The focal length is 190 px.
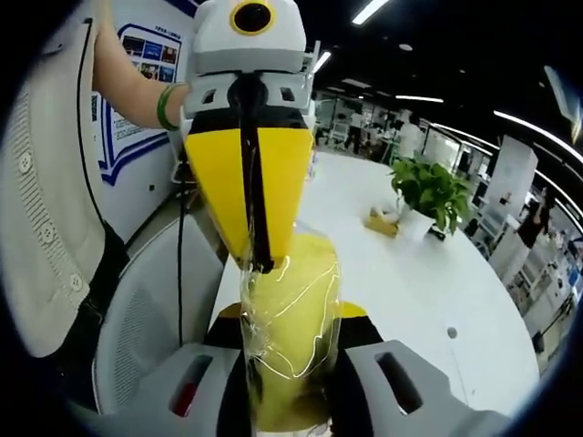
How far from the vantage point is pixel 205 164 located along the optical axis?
6.5 cm

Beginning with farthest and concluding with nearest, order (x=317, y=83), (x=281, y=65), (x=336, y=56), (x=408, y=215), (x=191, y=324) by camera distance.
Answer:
(x=317, y=83) → (x=336, y=56) → (x=408, y=215) → (x=191, y=324) → (x=281, y=65)

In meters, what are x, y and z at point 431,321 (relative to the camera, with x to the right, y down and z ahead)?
(0.374, 0.286, 0.357)

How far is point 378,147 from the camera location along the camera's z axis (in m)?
4.936

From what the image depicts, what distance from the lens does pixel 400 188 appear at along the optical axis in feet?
2.231

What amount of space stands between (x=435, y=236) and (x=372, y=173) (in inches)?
31.47

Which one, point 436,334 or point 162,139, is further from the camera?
point 162,139

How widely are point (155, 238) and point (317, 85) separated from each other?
19.896ft

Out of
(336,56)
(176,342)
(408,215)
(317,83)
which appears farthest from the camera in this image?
(317,83)

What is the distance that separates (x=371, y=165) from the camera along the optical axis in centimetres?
166.4

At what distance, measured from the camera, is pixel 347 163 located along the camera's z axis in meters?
1.527

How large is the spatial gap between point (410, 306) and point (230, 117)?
559 millimetres

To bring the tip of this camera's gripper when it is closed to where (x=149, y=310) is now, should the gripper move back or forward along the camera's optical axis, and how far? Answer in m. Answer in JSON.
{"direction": "forward", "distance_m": 0.104}

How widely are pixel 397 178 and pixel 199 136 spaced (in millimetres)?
782

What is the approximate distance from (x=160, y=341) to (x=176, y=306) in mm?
84

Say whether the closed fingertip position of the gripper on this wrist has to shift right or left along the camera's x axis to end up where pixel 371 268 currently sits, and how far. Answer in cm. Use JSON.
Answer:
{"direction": "right", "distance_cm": 22.3}

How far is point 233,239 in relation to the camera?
6.1 centimetres

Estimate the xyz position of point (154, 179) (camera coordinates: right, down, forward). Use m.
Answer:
(-1.382, -0.360, 1.541)

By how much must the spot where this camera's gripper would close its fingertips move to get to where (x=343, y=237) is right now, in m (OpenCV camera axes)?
(0.164, 0.018, 0.511)

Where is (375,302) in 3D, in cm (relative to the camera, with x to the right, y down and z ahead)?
(21.1, 22.1, 41.8)

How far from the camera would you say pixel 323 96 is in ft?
16.021

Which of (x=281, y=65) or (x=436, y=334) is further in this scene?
(x=436, y=334)

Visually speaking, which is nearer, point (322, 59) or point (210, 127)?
point (210, 127)

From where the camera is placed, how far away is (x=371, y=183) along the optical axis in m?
1.190

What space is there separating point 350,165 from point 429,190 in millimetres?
1024

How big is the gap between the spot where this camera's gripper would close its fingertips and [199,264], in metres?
0.329

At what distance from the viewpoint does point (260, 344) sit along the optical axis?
0.066m
